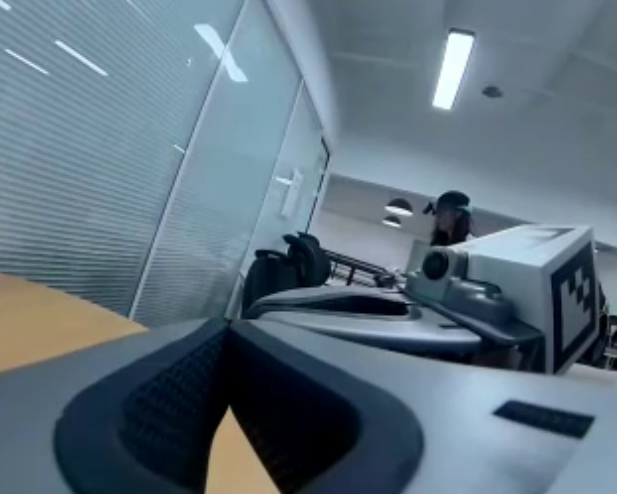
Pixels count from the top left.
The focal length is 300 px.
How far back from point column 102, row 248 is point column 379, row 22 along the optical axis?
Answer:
about 5.2 ft
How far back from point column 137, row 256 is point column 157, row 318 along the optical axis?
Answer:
about 1.0 ft
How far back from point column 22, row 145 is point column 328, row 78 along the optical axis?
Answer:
about 7.4 ft
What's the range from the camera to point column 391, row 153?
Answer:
about 13.1 ft
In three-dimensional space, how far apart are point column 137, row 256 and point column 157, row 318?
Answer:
about 1.5 ft
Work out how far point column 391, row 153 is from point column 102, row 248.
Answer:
about 12.5 ft
